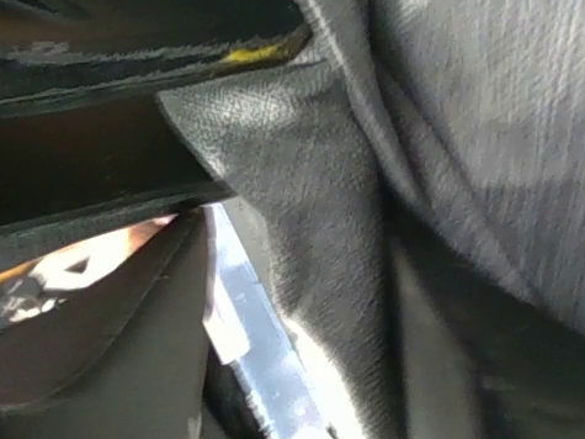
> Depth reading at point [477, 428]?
2.8 inches
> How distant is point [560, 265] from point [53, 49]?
3.0 inches
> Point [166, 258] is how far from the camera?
4.4 inches
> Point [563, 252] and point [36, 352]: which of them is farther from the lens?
point [563, 252]
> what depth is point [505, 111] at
4.0 inches
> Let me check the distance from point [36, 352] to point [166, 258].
1.3 inches
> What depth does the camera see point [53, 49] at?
4.4 inches
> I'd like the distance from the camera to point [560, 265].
4.3 inches
